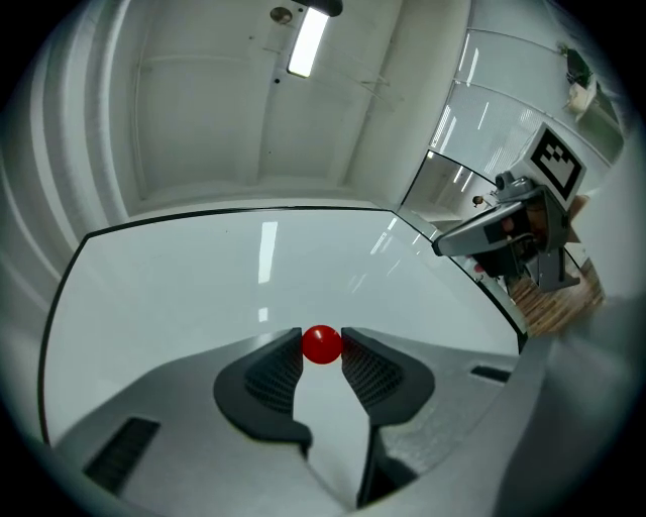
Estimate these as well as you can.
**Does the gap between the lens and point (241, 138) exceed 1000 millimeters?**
Yes.

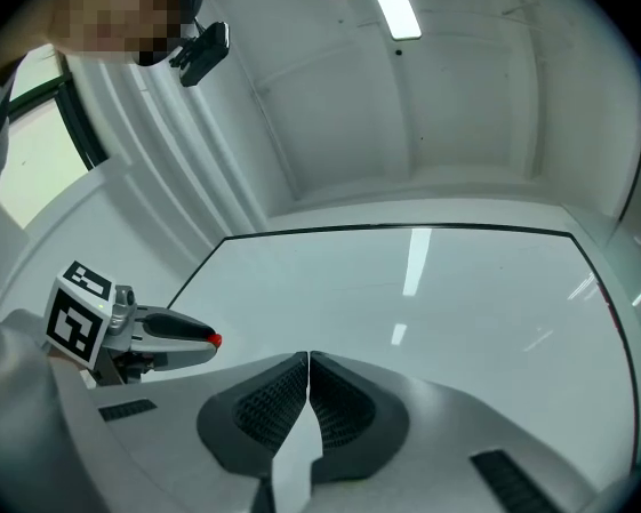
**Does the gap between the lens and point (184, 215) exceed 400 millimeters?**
Yes.

